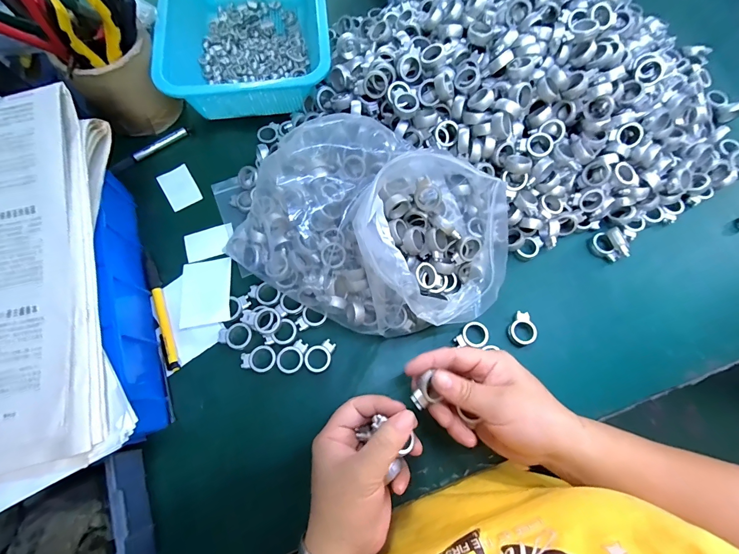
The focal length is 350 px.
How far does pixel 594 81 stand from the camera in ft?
1.15

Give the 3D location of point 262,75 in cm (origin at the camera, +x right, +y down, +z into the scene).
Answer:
(-14.0, -26.4, 45.9)

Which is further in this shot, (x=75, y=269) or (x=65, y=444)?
(x=75, y=269)

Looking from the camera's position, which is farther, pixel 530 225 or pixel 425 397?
pixel 530 225

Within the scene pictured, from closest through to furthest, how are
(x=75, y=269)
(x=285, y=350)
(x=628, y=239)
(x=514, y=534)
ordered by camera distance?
(x=514, y=534), (x=75, y=269), (x=285, y=350), (x=628, y=239)

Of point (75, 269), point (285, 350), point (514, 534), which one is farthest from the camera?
point (285, 350)

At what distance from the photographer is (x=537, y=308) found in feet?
1.23

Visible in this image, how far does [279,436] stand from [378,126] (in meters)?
0.33

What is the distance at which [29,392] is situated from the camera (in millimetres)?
241

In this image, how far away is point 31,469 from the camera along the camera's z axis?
232 mm

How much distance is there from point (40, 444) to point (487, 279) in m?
0.36

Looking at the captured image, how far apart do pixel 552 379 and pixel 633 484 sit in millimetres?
109

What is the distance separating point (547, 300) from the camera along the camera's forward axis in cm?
37.7

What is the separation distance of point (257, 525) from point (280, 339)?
16.2 cm

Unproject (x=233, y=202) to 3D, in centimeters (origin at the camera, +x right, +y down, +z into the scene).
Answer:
(-15.5, -8.5, 40.3)

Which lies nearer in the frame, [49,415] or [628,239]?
[49,415]

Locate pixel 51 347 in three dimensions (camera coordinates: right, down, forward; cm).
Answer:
(-22.3, 4.9, 24.6)

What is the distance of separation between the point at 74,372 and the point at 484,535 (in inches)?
11.59

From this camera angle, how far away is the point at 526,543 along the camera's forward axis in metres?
0.21

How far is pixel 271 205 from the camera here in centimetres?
36.4

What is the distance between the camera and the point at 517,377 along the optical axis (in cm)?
26.9

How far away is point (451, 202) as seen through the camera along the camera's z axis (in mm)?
369

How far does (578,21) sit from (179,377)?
540 mm
